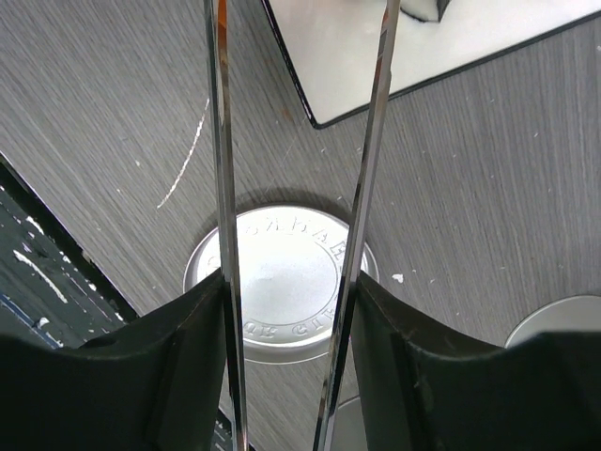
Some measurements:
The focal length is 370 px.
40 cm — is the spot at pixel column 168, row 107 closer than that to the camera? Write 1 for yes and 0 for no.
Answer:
1
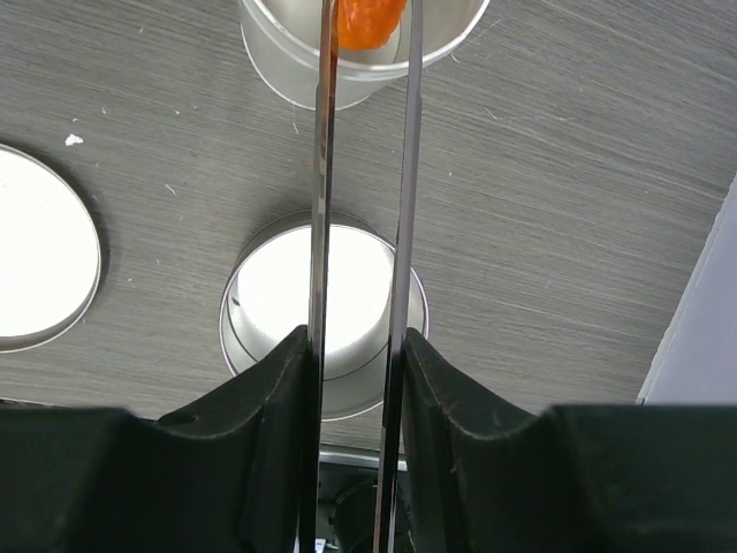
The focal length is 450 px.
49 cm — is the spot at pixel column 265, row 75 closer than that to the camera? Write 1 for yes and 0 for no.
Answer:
1
